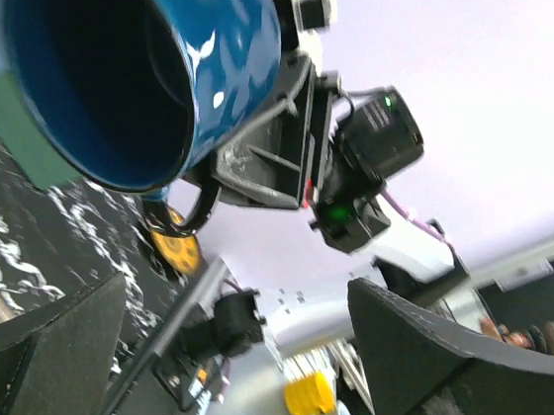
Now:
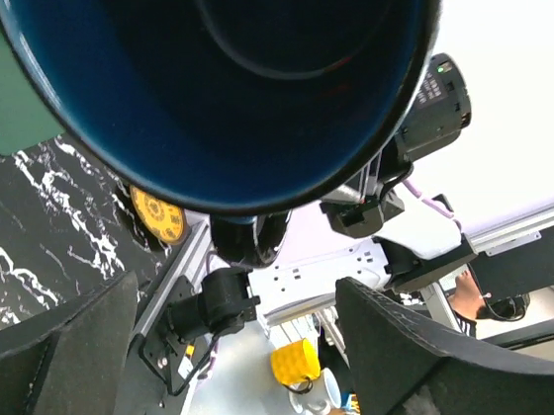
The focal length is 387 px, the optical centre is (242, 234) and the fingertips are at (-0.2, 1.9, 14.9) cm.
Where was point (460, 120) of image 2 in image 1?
[412, 139]
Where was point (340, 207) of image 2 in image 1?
[325, 223]
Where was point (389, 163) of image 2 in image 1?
[361, 182]
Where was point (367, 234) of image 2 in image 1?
[357, 249]
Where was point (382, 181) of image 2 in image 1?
[360, 197]
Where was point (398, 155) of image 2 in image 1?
[366, 174]
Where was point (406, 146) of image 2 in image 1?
[370, 165]
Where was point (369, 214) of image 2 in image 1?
[352, 228]
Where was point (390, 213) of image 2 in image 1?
[376, 228]
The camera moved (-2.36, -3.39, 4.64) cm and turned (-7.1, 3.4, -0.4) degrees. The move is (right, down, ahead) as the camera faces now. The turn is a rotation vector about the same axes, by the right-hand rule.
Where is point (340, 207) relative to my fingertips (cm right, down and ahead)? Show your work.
Match in image 1: (325, 223)
Lens distortion: small
With the camera's turn undone = (325, 223) rotated by (7.1, -3.4, 0.4) degrees = (302, 175)
Parallax in x = 302 - 340 = -38 px
Pixels from centre = 302 - 242 = 60 px
Depth = (focal length * move right - pixels from centre * move ahead) / parallax = (387 * (-2.36) - 60 * 4.64) / (-38) = (-913.32 - 278.4) / (-38) = -1191.72 / (-38) = 31.4 cm
Right of the camera = (x - centre x) * depth / focal length = (340 - 242) * 31.4 / 387 = 8.0 cm
Down from the camera = (y - centre y) * depth / focal length = (207 - 234) * 31.4 / 387 = -2.2 cm
From the fingertips = (right, down, depth) - fingertips = (8.0, -2.2, 31.4) - (-0.2, 1.9, 14.9) = (8.2, -4.1, 16.5) cm
Between the fingers? no
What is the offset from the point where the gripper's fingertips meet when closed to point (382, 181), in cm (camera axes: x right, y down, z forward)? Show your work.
Match in image 1: (360, 197)
Lens distortion: small
With the camera's turn undone = (360, 197) rotated by (7.1, -3.4, 0.4) degrees = (338, 150)
Parallax in x = 338 - 382 = -44 px
Pixels from centre = 338 - 242 = 96 px
Depth = (focal length * move right - pixels from centre * move ahead) / parallax = (387 * (-2.36) - 96 * 4.64) / (-44) = (-913.32 - 445.44) / (-44) = -1358.76 / (-44) = 30.9 cm
Right of the camera = (x - centre x) * depth / focal length = (382 - 242) * 30.9 / 387 = 11.2 cm
Down from the camera = (y - centre y) * depth / focal length = (181 - 234) * 30.9 / 387 = -4.2 cm
From the fingertips = (right, down, depth) - fingertips = (11.2, -4.2, 30.9) - (-0.2, 1.9, 14.9) = (11.4, -6.1, 16.0) cm
Between the fingers? no
